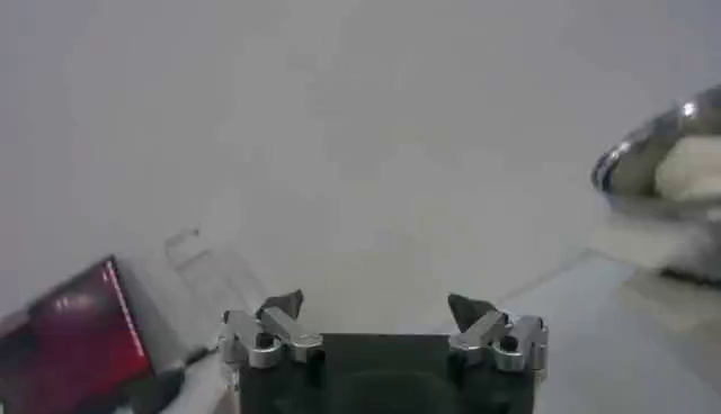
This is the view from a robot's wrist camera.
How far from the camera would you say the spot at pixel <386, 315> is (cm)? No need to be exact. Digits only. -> 71
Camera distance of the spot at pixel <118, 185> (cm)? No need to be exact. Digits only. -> 73
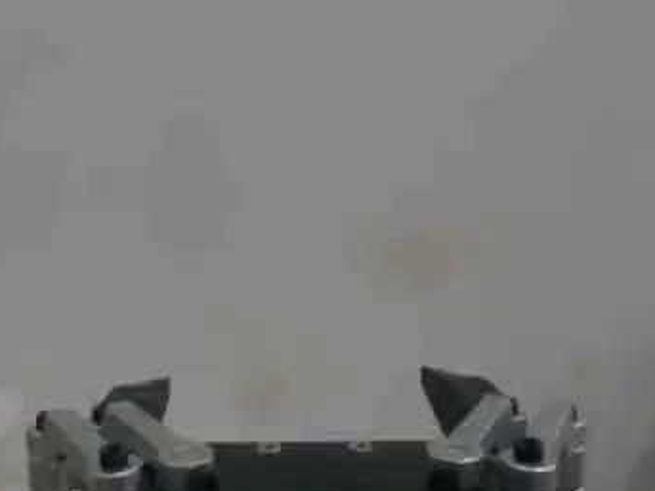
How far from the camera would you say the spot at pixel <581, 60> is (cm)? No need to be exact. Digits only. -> 73
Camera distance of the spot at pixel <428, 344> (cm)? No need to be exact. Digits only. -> 73
